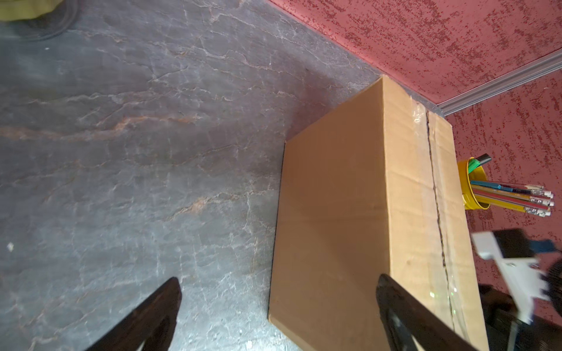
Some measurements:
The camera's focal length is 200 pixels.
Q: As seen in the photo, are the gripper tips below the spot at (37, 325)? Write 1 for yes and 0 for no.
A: 0.
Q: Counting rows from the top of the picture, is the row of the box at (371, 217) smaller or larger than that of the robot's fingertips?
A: The row number is smaller for the box at (371, 217).
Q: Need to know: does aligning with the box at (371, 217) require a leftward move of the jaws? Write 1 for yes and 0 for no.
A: 0
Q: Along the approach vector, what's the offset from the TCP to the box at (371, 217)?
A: The box at (371, 217): 6 cm.
